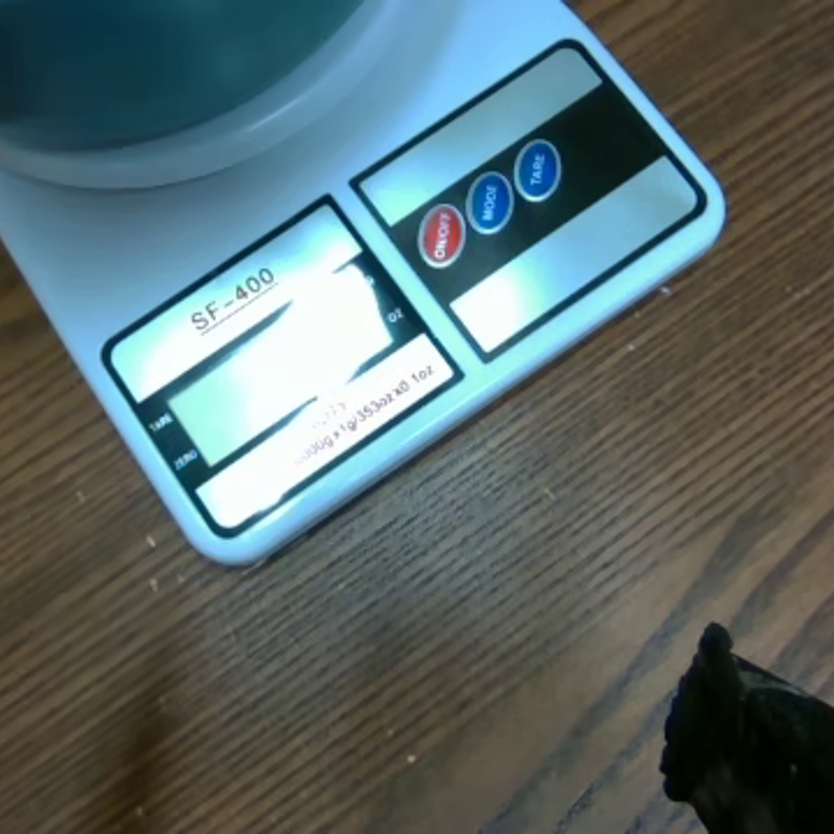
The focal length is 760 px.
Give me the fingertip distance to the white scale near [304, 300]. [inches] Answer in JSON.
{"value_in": 4.1}

